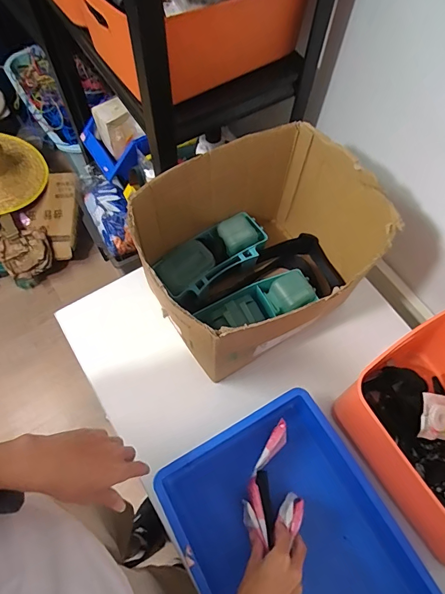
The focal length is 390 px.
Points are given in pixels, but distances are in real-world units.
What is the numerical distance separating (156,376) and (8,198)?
1161 millimetres

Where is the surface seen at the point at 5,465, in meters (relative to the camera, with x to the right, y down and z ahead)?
(-0.210, 0.163, 0.380)

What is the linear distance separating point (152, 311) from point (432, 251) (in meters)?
0.596

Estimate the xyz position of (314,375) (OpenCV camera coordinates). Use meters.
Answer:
(0.181, 0.156, 0.777)

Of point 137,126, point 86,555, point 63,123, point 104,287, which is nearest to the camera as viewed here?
point 86,555

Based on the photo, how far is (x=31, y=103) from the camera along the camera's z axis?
4.699ft

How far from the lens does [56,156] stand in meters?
1.822

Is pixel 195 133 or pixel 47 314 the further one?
pixel 47 314

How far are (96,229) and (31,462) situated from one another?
3.458 feet

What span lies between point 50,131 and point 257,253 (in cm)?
108.3

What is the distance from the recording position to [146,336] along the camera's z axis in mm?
796

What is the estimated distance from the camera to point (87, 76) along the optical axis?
52.89 inches

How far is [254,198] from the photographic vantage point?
789mm

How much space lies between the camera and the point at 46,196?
158.0 centimetres

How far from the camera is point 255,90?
718mm

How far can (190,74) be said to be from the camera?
2.160 ft

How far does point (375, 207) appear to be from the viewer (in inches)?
25.07

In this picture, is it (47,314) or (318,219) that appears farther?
(47,314)

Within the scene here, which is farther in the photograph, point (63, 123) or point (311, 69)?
point (63, 123)

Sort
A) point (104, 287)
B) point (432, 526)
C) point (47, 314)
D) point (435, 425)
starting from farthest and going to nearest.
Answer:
point (47, 314) > point (104, 287) > point (435, 425) > point (432, 526)

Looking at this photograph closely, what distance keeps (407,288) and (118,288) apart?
637 millimetres

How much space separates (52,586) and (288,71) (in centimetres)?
83.0

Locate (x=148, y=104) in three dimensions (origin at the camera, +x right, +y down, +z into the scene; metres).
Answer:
(-0.121, -0.313, 0.639)
